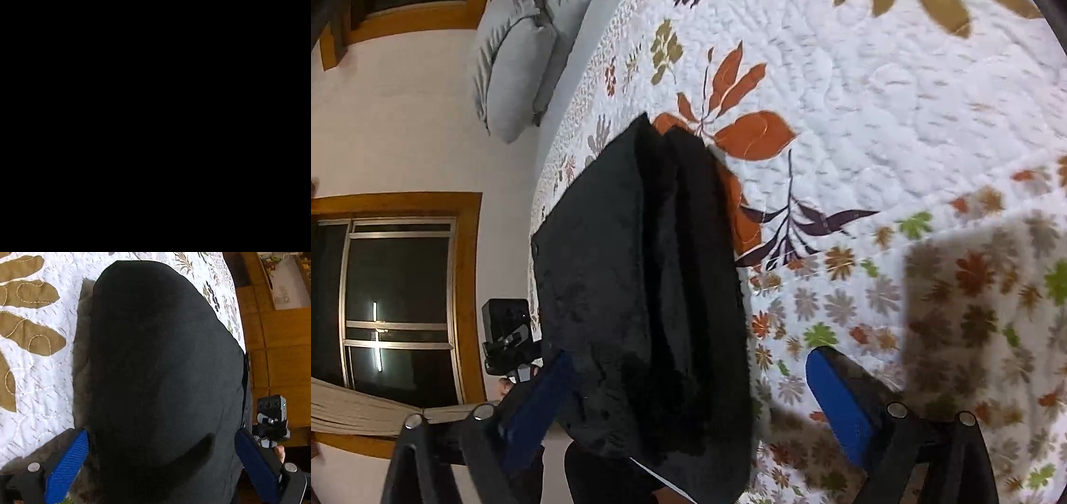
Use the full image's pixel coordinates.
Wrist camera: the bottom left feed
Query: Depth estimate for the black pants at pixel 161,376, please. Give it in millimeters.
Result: Roughly 116 mm from the viewpoint.
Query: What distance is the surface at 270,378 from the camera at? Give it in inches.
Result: It's 58.1 in away.
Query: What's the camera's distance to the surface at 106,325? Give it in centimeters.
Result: The depth is 12.9 cm.
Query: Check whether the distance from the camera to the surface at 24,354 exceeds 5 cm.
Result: yes
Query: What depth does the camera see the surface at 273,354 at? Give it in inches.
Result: Its depth is about 56.9 in.
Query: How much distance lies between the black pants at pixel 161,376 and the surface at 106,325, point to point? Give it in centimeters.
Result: Straight line: 5.7 cm.
